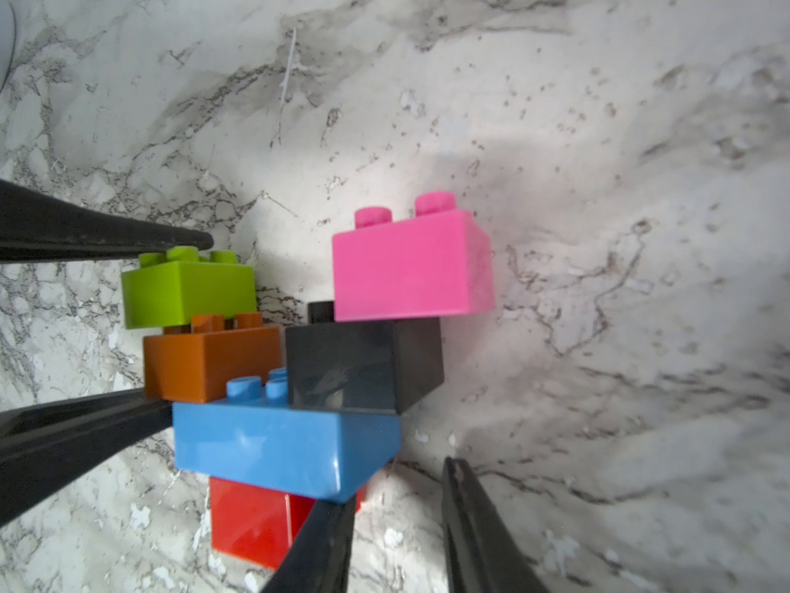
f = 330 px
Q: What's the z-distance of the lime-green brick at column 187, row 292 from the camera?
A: 0.106m
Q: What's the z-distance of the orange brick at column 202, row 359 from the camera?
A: 0.098m
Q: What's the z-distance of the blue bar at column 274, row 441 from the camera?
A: 0.083m
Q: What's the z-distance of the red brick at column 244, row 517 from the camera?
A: 0.095m
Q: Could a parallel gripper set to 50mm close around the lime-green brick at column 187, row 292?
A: Yes
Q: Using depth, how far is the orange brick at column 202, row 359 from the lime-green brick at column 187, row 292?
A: 0.022m
